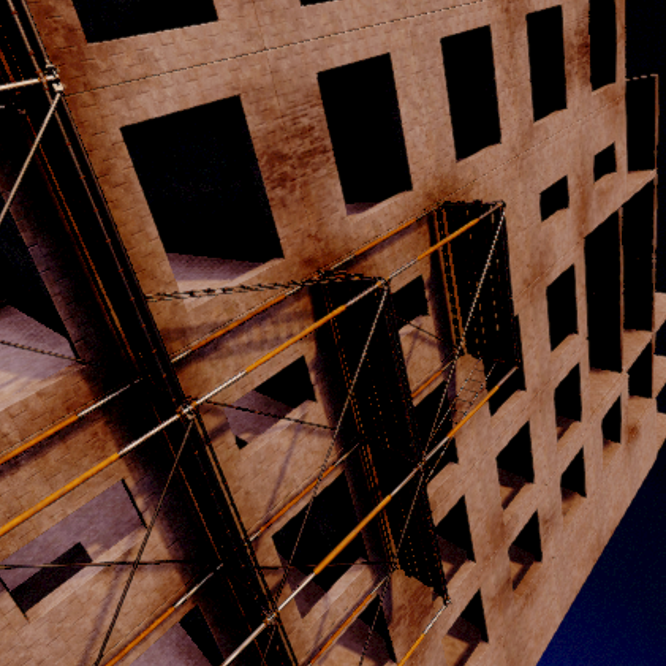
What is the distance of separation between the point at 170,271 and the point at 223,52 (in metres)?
3.57

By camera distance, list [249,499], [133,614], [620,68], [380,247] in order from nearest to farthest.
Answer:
[133,614] < [249,499] < [380,247] < [620,68]

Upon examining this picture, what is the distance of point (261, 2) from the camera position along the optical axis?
7.98 metres

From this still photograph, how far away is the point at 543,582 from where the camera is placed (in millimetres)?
21378

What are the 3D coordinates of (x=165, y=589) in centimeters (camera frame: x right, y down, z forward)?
(-292, 439, 867)

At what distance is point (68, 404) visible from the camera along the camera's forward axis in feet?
22.7

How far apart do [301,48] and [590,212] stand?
1389cm

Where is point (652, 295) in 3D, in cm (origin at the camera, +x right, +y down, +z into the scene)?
(1498, -190, 2587)

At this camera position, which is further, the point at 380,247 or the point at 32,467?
the point at 380,247

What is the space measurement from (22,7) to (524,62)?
13327 mm

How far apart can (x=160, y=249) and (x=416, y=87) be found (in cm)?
703

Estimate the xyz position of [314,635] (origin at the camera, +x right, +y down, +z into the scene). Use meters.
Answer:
(-0.50, 6.77, 11.78)

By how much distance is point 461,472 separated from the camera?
50.2ft

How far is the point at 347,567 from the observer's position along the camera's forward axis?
15.2 m

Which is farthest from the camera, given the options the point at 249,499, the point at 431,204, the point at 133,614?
the point at 431,204

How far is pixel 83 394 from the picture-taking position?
7.04 metres

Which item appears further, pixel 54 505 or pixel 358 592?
pixel 358 592

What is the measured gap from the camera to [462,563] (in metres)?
17.5

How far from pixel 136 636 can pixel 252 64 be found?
9.59m

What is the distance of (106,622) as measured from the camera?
7972mm

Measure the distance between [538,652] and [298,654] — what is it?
49.8 ft

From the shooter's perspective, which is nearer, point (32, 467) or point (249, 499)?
point (32, 467)

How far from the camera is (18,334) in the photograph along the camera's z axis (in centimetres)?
1029
